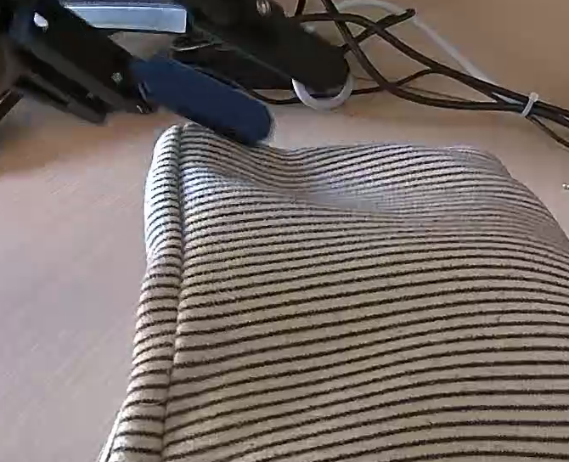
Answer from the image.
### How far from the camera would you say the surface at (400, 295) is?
14.9 cm

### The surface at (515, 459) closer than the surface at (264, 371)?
yep

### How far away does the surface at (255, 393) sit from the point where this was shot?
13.3 cm

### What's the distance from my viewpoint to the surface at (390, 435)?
12.2 cm

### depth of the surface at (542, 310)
14.4 cm

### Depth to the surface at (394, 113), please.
41.8 cm

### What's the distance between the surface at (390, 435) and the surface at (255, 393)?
3.1 cm

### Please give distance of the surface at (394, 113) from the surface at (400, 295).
28.9 cm

